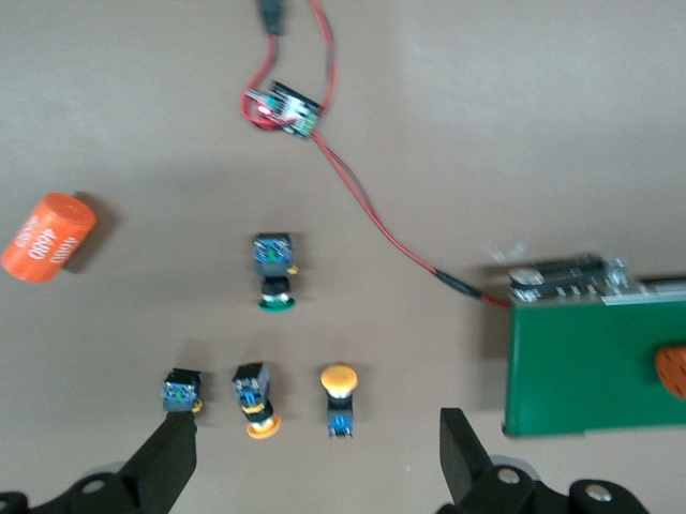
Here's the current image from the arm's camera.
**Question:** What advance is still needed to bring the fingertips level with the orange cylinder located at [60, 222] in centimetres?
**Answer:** 22.1 cm

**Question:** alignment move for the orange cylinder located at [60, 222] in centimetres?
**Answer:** 25.2 cm to the left / 8.0 cm up

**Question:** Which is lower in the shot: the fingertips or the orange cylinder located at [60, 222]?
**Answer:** the fingertips

